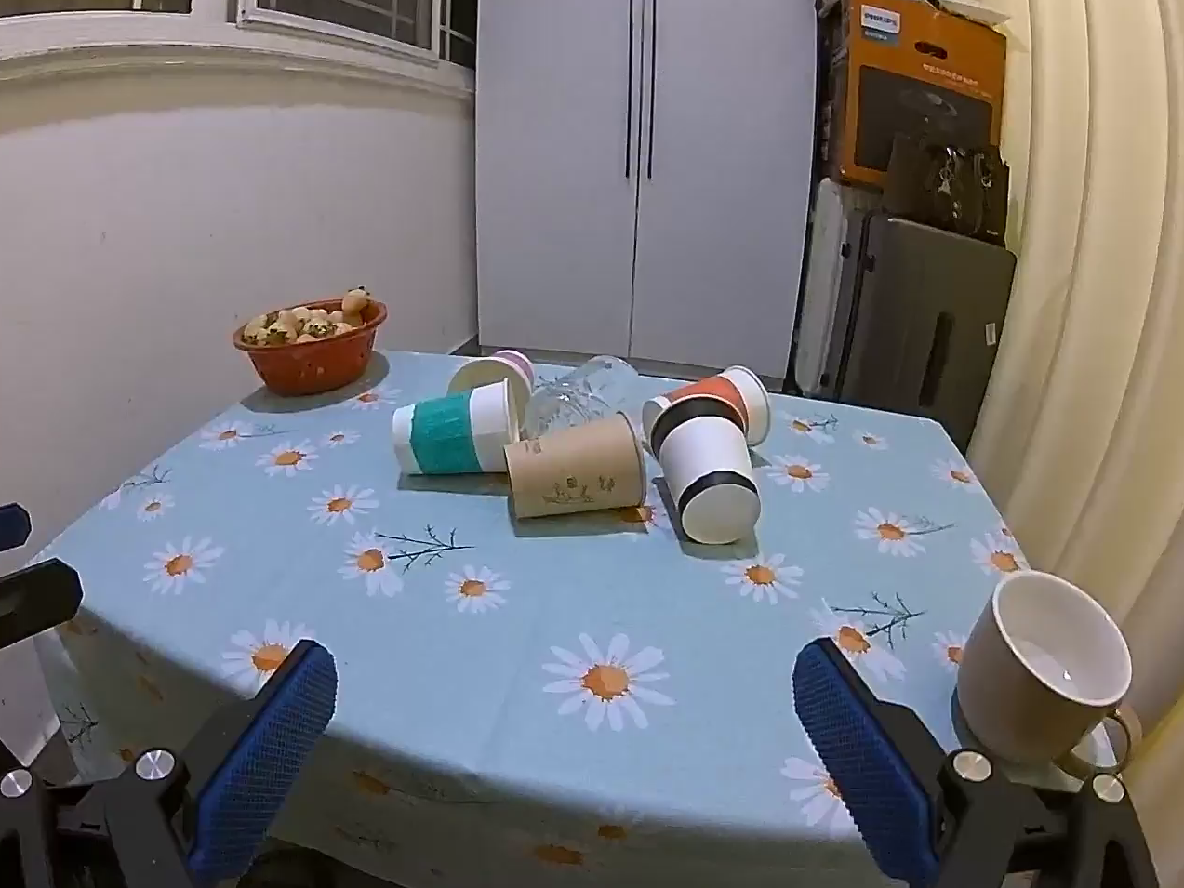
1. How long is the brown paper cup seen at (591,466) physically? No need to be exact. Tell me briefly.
Taking its longest dimension, the brown paper cup seen at (591,466) measures about 9 centimetres.
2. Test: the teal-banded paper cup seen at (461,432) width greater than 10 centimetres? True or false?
False
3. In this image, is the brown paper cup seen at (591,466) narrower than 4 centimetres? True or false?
False
